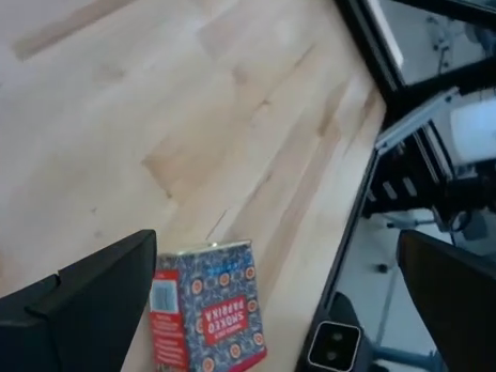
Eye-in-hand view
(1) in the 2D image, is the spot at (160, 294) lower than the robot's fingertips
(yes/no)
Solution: Yes
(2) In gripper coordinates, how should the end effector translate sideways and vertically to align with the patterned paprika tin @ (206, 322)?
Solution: 1.4 in left, then 3.6 in down
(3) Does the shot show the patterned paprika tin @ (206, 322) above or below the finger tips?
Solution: Below
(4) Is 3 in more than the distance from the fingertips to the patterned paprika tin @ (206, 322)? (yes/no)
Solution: No
